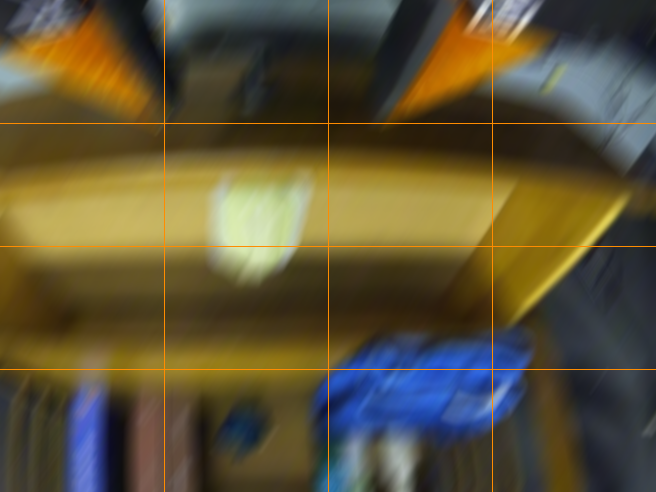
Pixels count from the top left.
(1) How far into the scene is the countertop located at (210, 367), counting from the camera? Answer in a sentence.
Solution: It's about 12.8 in away.
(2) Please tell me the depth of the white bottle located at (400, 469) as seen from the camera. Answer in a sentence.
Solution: The camera is 17.5 in from the white bottle located at (400, 469).
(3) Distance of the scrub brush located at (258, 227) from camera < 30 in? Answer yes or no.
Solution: yes
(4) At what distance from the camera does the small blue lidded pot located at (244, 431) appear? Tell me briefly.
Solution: Somewhere near 17.3 in.
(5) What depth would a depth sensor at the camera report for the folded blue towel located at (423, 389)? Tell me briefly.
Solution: Approximately 12.3 in.
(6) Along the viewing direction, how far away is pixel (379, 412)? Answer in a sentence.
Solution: It's about 12.2 in away.
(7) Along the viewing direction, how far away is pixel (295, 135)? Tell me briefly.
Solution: Around 6.4 in.
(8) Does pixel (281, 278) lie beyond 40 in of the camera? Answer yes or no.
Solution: no
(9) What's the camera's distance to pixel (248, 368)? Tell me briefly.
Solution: Estimated at 13.4 in.
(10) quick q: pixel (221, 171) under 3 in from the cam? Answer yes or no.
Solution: no
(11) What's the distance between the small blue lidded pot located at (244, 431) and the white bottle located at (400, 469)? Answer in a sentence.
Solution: I get 8.5 in.
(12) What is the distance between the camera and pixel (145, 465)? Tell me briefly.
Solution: About 13.9 in.
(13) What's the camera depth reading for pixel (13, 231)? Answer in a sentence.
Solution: Pixel (13, 231) sits about 11.5 in away.
